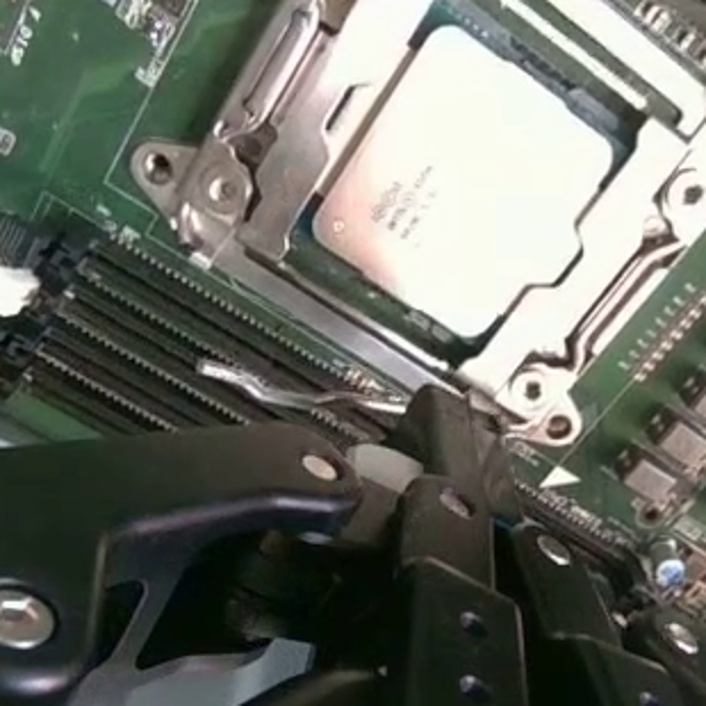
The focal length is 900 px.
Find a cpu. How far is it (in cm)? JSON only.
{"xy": [445, 176], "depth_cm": 15.9}
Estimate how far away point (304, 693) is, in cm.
8.3
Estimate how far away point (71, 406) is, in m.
0.187
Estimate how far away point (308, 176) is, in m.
0.160
